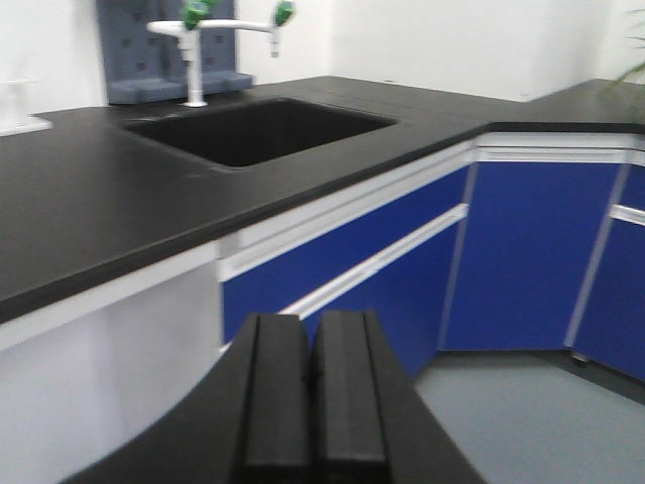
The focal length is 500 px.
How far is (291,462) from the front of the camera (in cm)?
7.4

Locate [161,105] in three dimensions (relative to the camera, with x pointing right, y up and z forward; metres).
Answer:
(-0.360, 0.276, 1.202)

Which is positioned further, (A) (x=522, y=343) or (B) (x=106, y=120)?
(A) (x=522, y=343)

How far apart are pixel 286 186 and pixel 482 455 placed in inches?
35.34

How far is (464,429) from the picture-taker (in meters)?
1.28

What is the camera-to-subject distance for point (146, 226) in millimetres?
590

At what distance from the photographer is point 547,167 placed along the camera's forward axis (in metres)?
1.23

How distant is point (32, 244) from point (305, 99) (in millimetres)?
928

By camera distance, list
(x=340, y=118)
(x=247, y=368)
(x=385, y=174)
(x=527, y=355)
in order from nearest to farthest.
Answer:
(x=247, y=368), (x=385, y=174), (x=340, y=118), (x=527, y=355)

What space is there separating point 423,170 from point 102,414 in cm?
73.2

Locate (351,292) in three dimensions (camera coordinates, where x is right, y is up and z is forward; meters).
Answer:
(0.075, -0.138, 0.944)

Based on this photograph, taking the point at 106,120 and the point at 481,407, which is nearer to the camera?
the point at 106,120

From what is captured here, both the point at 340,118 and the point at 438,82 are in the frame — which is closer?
the point at 340,118

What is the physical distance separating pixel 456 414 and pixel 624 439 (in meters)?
0.43

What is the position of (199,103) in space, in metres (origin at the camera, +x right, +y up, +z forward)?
(-0.276, 0.287, 1.224)

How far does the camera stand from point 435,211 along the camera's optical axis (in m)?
1.13

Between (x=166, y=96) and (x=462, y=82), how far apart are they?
83.6 cm

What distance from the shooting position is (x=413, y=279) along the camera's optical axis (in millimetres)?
1157

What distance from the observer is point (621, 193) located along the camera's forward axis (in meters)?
1.27

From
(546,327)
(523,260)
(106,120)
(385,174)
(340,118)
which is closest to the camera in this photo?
(385,174)

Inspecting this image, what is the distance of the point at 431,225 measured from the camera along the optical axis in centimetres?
115.0

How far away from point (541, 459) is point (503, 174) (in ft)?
2.26

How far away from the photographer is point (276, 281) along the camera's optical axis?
761 mm
